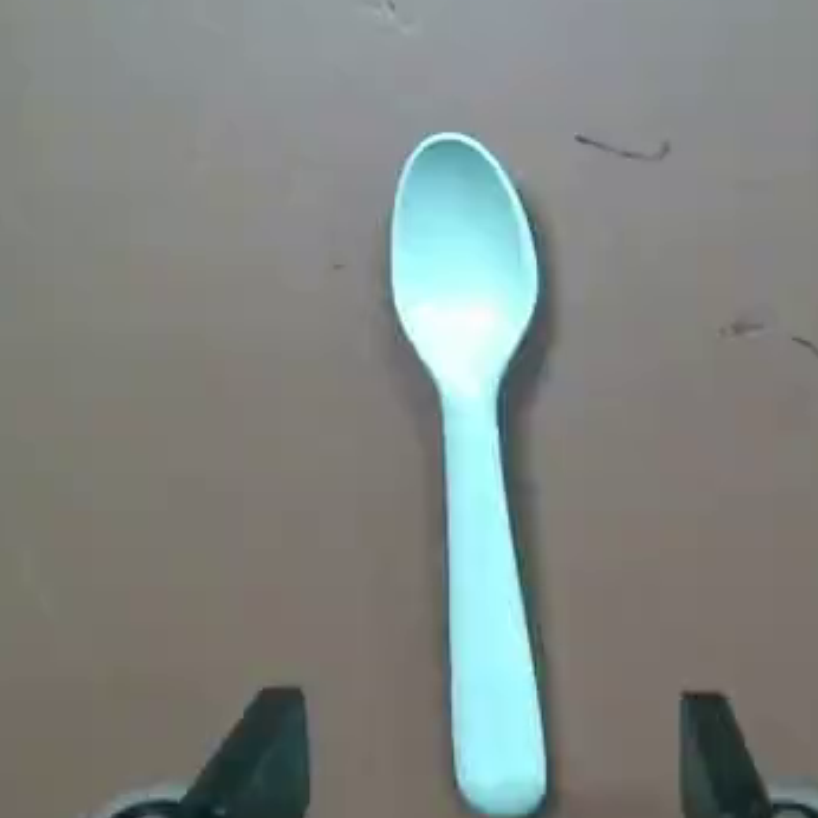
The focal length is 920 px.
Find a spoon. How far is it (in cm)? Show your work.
Pixel: (476, 466)
Opposite edges: (463, 135), (473, 809)
Size in the image = sqrt((473 - 463)**2 + (809 - 135)**2) = 674 px
Actual size ~ 15.8 cm
Distance = focal length * actual size / size in the image = 920 * 15.8 / 674 = 21.6 cm
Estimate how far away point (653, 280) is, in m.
0.204
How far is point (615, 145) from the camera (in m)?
0.202
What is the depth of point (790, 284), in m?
0.198
